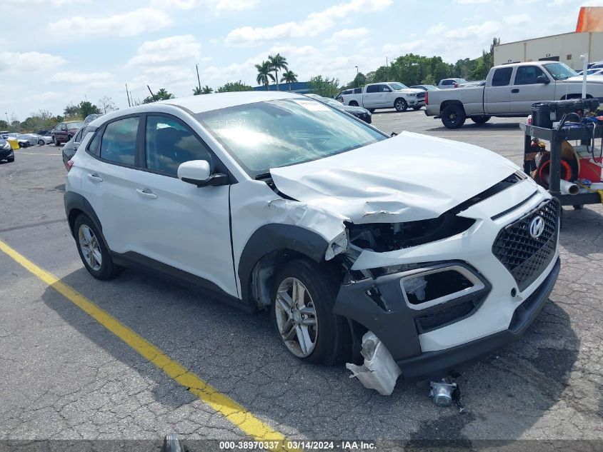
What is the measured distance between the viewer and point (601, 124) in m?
5.76

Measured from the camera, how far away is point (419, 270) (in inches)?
121

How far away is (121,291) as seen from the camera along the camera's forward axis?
5745mm

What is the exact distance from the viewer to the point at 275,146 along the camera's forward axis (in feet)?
14.2

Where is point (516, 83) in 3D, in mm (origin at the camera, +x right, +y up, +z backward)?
(6318, 4170, -16707)

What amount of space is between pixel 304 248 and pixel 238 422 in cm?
107

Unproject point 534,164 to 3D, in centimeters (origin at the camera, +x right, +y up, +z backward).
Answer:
(288, 76, -706)

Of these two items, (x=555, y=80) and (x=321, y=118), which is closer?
(x=321, y=118)

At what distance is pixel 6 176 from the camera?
63.7ft

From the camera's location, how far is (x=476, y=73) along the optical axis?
72.7 m

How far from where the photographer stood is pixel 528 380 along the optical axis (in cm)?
334

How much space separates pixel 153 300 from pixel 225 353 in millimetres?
1520

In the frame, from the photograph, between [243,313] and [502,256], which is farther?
[243,313]

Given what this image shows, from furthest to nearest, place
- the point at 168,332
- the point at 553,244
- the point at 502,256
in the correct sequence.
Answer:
the point at 168,332
the point at 553,244
the point at 502,256

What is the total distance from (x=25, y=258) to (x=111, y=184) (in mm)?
3066

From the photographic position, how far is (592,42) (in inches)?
1853

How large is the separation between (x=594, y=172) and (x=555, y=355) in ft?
10.4

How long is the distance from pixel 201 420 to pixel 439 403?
1369mm

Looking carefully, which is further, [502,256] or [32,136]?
[32,136]

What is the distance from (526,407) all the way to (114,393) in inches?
100.0

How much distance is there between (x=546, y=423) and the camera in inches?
116

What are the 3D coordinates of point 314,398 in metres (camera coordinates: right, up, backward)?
(0.08, -1.04, -3.41)

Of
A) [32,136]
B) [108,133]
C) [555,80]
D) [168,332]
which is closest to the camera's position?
[168,332]
